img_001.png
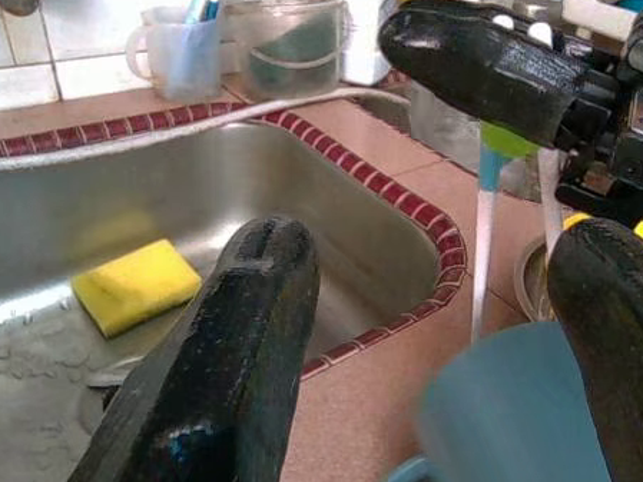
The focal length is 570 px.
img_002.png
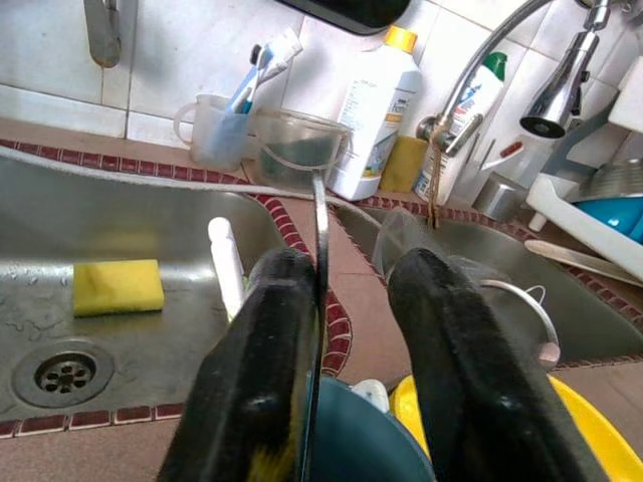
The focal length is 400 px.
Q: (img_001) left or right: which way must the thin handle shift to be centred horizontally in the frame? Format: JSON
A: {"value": "left"}
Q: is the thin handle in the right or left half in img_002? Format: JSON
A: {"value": "left"}
